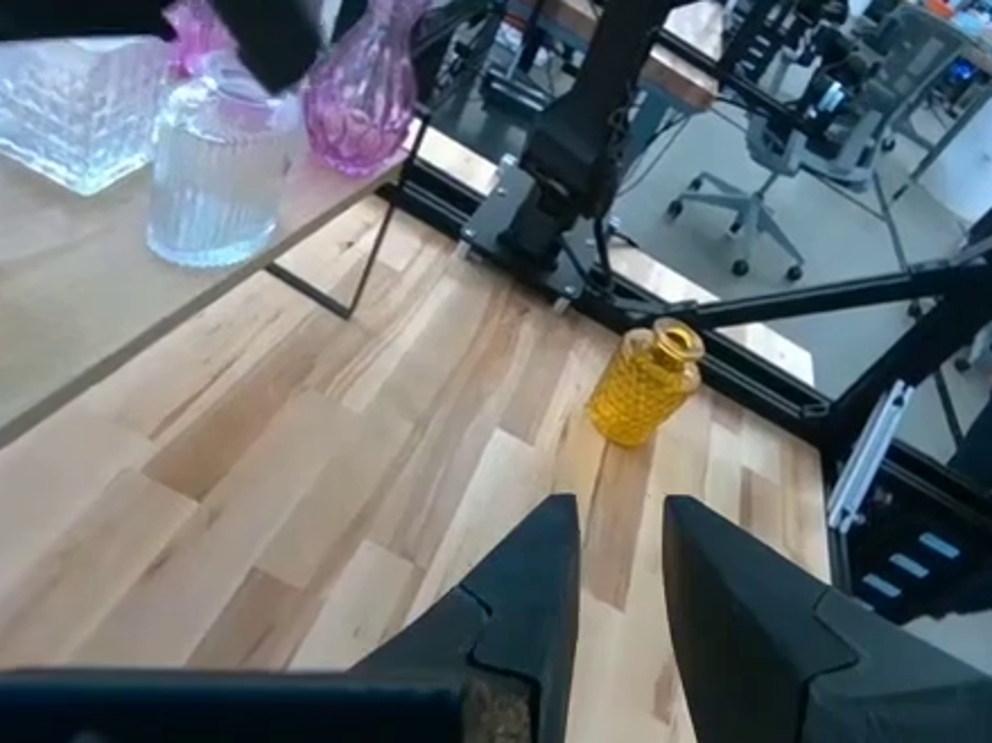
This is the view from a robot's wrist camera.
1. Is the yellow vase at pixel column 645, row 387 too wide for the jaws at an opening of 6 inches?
Nope
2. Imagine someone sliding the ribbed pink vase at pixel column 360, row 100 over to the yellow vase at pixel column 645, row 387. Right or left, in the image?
Right
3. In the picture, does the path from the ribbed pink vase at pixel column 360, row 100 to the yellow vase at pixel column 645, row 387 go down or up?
Down
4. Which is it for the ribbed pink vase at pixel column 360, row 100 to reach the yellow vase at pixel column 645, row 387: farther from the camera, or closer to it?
Farther
